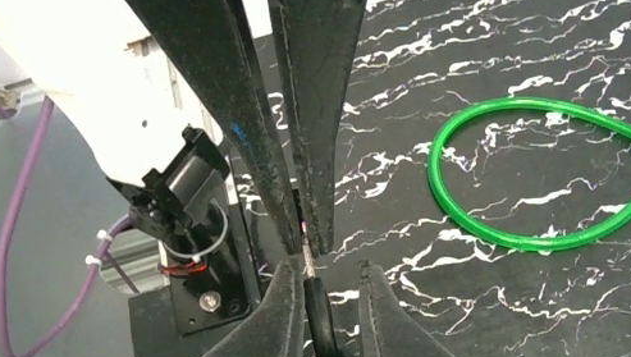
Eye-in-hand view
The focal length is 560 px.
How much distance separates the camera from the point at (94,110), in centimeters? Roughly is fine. Roughly 39 cm from the viewpoint.
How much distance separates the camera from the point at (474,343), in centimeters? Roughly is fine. Roughly 46 cm from the viewpoint.
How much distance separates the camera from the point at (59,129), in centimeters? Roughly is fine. Roughly 68 cm from the viewpoint.
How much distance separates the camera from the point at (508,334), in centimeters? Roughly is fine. Roughly 46 cm from the viewpoint.
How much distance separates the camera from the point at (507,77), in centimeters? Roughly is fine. Roughly 63 cm from the viewpoint.
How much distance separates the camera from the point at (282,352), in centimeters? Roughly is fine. Roughly 9 cm from the viewpoint.
